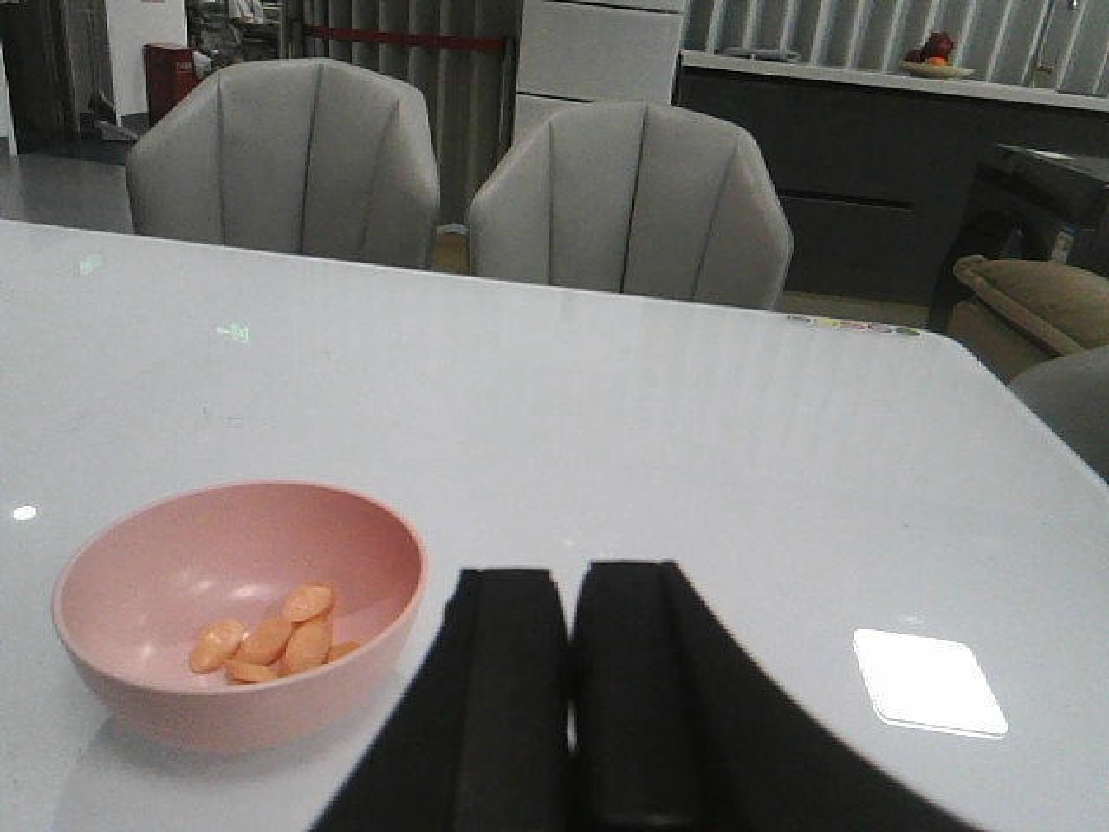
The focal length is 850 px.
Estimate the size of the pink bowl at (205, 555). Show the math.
Actual span: about 13.6 cm
Edge pixels: (79, 670), (422, 555)
Span in the image = sqrt((422 - 79)^2 + (670 - 555)^2) = 362 px
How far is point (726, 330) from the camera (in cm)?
86.9
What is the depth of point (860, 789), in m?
0.075
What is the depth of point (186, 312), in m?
0.755
